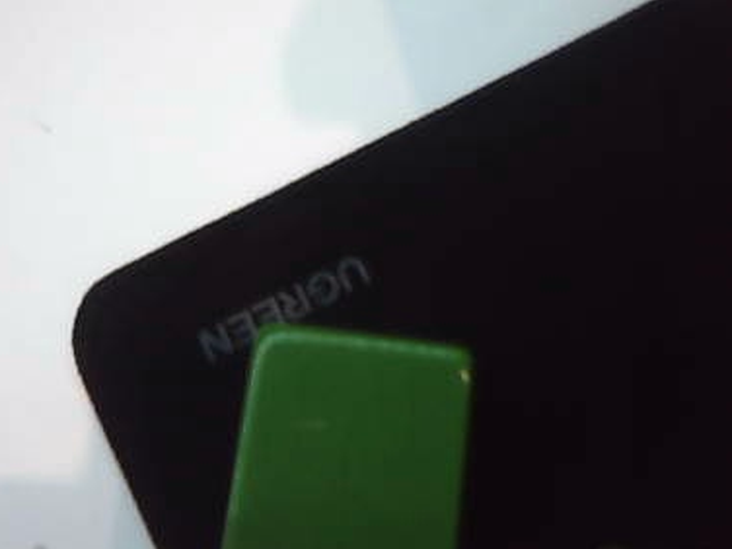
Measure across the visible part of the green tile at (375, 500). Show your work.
Actual size ≈ 3.2 cm
Endpoints: (234, 481), (457, 512)
Size in pixels = √((457 - 234)² + (512 - 481)²) = 225 px
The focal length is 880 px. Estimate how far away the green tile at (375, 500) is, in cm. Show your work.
Depth = focal length · actual size / size in pixels = 880 · 3.2 / 225 = 12.5 cm
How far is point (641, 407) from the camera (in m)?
0.17
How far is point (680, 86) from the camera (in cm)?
18.0
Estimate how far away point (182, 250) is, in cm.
17.9
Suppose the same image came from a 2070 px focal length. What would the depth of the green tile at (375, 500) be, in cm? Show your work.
Depth = focal length · actual size / size in pixels = 2070 · 3.2 / 225 = 29.4 cm
